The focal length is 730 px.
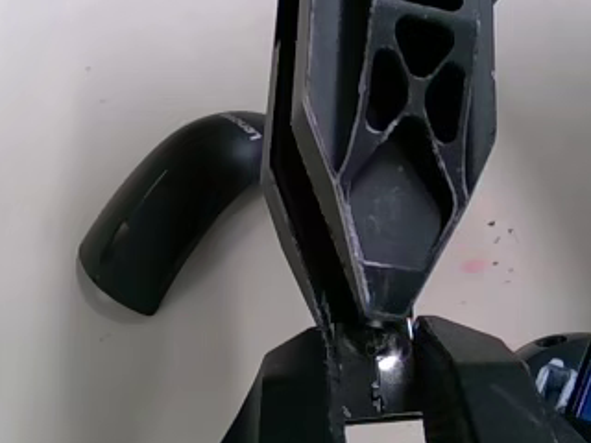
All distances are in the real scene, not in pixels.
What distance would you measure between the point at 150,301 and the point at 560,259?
0.155 metres

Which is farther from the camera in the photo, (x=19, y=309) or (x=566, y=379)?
(x=19, y=309)

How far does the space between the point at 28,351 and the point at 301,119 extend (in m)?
0.227

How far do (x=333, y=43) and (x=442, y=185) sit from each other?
2.4 centimetres

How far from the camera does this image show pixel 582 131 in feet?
0.952

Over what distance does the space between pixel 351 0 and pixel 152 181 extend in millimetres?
206

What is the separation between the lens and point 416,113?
9.8cm

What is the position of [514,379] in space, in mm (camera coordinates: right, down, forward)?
(23, 17, 77)

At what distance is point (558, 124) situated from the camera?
296 mm

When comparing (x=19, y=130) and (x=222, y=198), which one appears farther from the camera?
(x=19, y=130)

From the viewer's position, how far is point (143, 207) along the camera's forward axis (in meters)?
0.293

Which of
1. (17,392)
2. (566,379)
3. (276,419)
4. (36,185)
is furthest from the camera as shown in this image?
(36,185)

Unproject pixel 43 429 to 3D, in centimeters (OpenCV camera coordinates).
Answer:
(-9.4, 7.7, 26.4)

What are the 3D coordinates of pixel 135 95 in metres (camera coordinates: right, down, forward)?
(-0.081, -0.063, 0.371)

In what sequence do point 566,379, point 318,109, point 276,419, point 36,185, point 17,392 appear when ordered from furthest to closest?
point 36,185, point 17,392, point 566,379, point 318,109, point 276,419

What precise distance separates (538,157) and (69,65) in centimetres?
25.4

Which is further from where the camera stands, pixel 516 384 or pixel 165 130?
pixel 165 130

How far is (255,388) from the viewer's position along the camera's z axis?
0.080 meters

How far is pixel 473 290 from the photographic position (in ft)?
0.849

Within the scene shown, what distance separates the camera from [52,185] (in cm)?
34.6

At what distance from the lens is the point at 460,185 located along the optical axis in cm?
10.0

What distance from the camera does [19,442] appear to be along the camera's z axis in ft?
0.863

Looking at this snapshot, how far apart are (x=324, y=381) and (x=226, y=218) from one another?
9.15 inches
